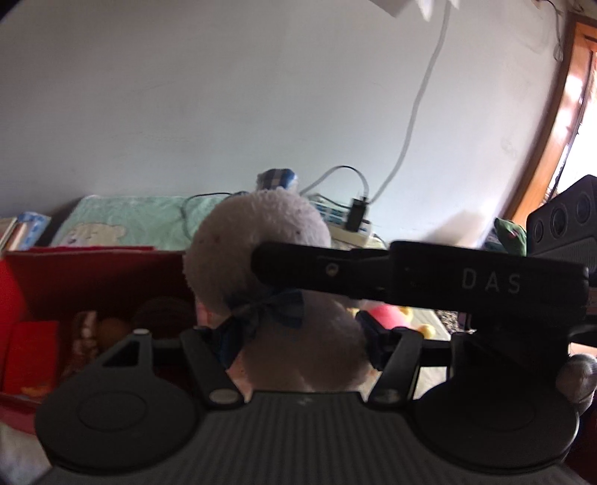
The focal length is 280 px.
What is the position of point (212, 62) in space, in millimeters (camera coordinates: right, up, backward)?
(-206, 402, -478)

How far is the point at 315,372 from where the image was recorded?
11.3 centimetres

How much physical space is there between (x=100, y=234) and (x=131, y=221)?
80 mm

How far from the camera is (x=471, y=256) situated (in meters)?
0.069

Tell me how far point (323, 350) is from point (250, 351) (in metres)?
0.035

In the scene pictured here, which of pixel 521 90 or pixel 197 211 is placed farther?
pixel 521 90

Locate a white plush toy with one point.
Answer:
(258, 231)

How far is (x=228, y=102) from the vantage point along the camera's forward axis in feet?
1.804

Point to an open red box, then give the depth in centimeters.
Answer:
(93, 276), 26.1 centimeters

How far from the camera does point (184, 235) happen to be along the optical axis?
1.708ft

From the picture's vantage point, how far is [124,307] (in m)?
0.297

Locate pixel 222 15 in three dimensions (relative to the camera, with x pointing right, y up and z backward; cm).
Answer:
(-18.1, 49.4, -41.4)

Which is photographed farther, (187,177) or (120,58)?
(187,177)

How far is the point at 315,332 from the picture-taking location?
4.58 inches

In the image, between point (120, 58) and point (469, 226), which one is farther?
point (469, 226)

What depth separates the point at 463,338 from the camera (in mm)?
88

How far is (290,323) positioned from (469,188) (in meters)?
1.095

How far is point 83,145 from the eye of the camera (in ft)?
1.527

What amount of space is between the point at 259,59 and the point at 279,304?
596 mm
